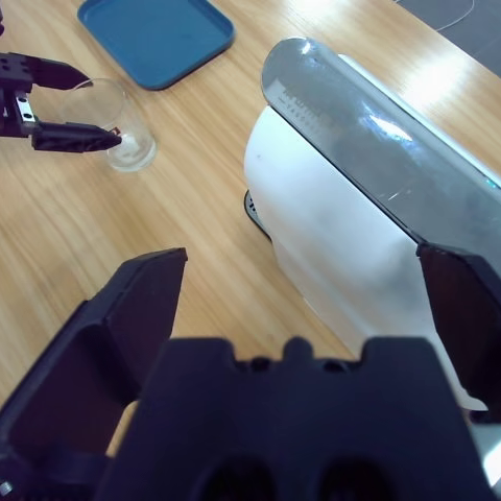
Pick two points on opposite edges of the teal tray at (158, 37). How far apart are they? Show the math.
True size ≈ 19.9 cm
Edge pixels: (100, 45), (231, 45)
Size in pixels = 231 - 100 = 131 px
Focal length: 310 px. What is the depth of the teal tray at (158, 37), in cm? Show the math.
Depth = focal length · true size / size in pixels = 310 · 19.9 / 131 = 47.1 cm
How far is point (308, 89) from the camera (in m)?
0.160
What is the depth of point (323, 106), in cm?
15.7
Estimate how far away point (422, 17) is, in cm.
144.9
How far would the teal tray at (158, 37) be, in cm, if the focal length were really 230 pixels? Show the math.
Depth = focal length · true size / size in pixels = 230 · 19.9 / 131 = 34.9 cm
